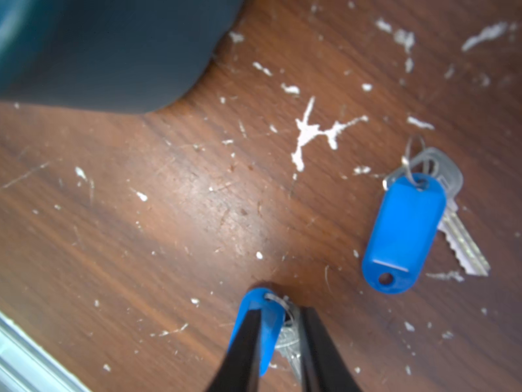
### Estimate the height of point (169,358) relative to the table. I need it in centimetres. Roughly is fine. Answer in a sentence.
It's 0 centimeters up.

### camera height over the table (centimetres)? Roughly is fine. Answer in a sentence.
The camera is at 10 centimeters.

